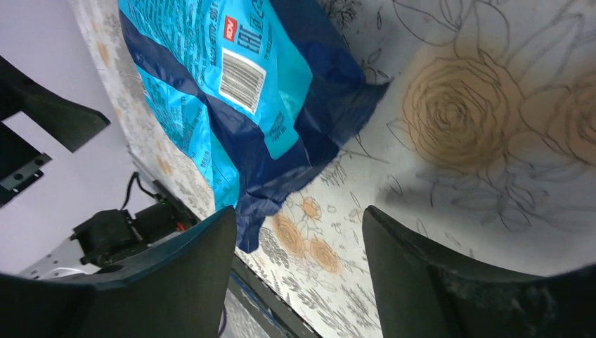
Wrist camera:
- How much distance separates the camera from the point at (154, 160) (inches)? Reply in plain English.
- From where the picture was taken, the point at (154, 160) is about 21.4 inches away.
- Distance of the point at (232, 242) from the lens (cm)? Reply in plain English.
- The distance between the lens and the point at (232, 242) is 13.7 centimeters.
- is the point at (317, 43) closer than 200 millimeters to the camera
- yep
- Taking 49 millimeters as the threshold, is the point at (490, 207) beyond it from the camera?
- yep
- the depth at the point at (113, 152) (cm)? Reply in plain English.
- From where the picture was taken, the point at (113, 152) is about 73.9 centimeters away.
